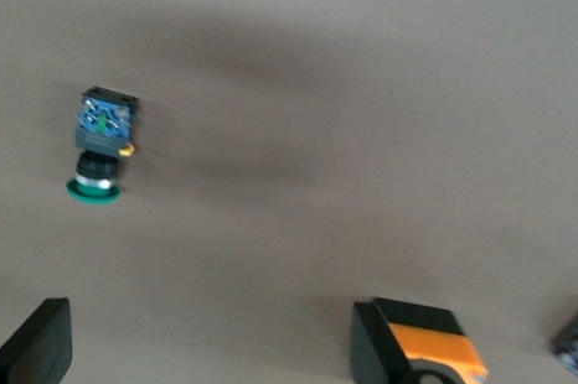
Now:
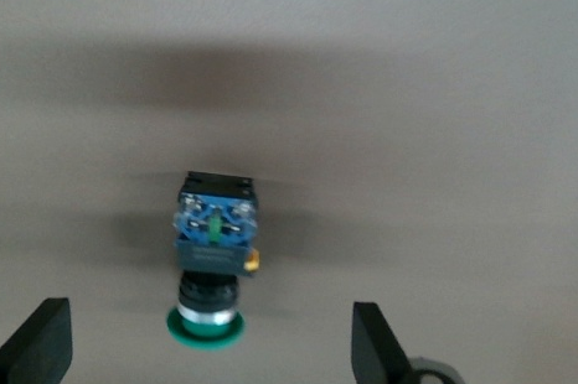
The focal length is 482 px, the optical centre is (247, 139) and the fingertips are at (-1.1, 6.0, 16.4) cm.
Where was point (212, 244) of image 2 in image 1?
[99, 133]
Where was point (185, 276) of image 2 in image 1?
[81, 154]
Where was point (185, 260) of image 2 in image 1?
[80, 141]
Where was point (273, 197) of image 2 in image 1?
[150, 112]
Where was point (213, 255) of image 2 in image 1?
[99, 141]
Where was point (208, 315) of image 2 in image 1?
[94, 181]
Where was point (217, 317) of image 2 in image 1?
[100, 183]
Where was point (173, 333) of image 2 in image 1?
[68, 190]
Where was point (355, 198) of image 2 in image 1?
[214, 124]
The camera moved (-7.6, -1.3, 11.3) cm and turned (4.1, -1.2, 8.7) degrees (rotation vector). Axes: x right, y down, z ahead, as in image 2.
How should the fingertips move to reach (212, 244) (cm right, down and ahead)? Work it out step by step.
In image 1: (99, 133)
Lens distortion: small
With the camera's turn undone = (99, 133) rotated by (-4.1, 1.2, -8.7) degrees = (113, 189)
Shift in x = 113 - 212 = -99 px
Pixels from centre = 113 - 247 = -134 px
Depth = (focal length · move right - pixels from centre · move ahead) / shift = (482 · (-7.6) - (-134) · 11.3) / (-99) = (-3663.2 - (-1514.2)) / (-99) = -2149 / (-99) = 21.7 cm
Right of the camera = (x - centre x) · depth / focal length = (212 - 247) · 21.7 / 482 = -1.6 cm
Down from the camera = (y - centre y) · depth / focal length = (244 - 139) · 21.7 / 482 = 4.7 cm
From the fingertips = (right, down, depth) - fingertips = (-1.6, 4.7, 21.7) - (-1.1, 6.0, 16.4) = (-0.5, -1.3, 5.3) cm
Would closing now pinch that exact spot? no
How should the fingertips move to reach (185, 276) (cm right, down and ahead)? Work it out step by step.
In image 1: (81, 154)
Lens distortion: small
With the camera's turn undone = (81, 154) rotated by (-4.1, 1.2, -8.7) degrees = (98, 213)
Shift in x = 98 - 185 = -87 px
Pixels from centre = 98 - 247 = -149 px
Depth = (focal length · move right - pixels from centre · move ahead) / shift = (482 · (-7.6) - (-149) · 11.3) / (-87) = (-3663.2 - (-1683.7)) / (-87) = -1979.5 / (-87) = 22.8 cm
Right of the camera = (x - centre x) · depth / focal length = (185 - 247) · 22.8 / 482 = -2.9 cm
Down from the camera = (y - centre y) · depth / focal length = (276 - 139) · 22.8 / 482 = 6.5 cm
From the fingertips = (right, down, depth) - fingertips = (-2.9, 6.5, 22.8) - (-1.1, 6.0, 16.4) = (-1.8, 0.5, 6.4) cm
Would closing now pinch that exact spot? no
